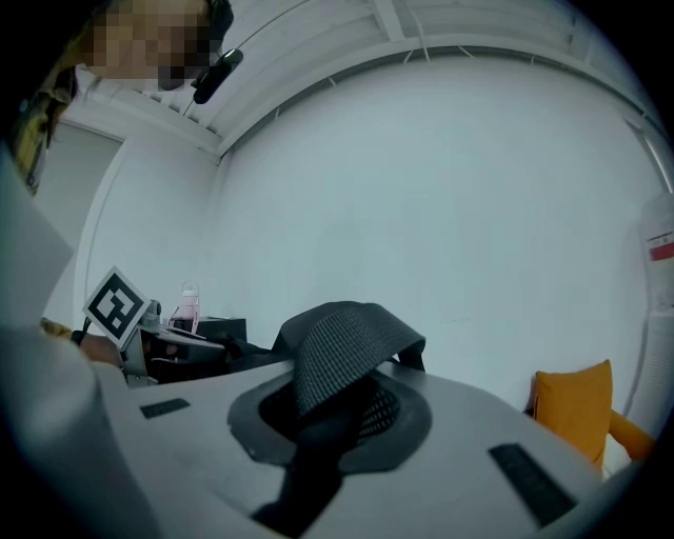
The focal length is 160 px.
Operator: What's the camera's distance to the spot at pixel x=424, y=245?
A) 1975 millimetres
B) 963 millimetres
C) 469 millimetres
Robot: C)
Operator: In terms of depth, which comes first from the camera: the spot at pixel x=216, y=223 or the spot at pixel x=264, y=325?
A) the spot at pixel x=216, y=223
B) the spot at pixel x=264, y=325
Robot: B)
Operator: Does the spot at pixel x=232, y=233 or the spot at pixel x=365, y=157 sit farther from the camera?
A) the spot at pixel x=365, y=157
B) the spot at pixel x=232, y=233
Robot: B)
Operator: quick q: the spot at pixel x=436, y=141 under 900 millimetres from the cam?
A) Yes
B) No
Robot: A)
